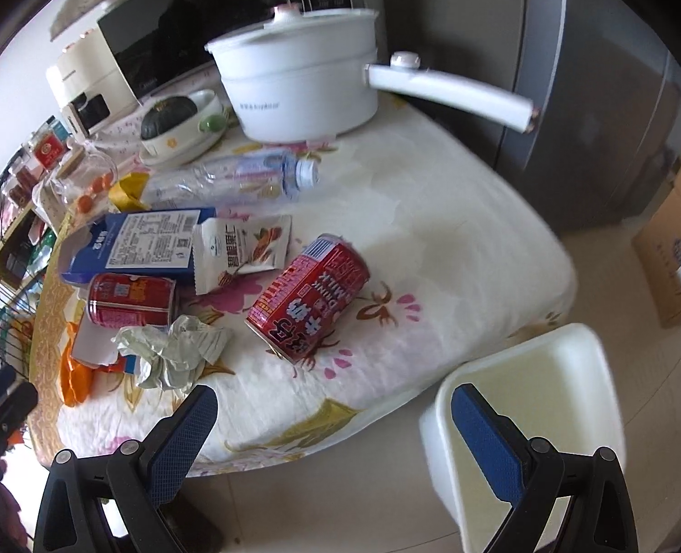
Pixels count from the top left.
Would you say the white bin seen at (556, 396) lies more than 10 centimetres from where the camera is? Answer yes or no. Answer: Yes.
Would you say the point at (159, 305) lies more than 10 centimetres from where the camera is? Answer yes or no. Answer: Yes.
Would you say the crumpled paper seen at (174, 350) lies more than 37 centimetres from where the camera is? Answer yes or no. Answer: No.
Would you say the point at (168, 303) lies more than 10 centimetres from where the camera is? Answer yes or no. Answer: Yes.
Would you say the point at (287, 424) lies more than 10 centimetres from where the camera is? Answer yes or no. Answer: Yes.
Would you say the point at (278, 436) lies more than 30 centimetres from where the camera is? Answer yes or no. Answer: No.
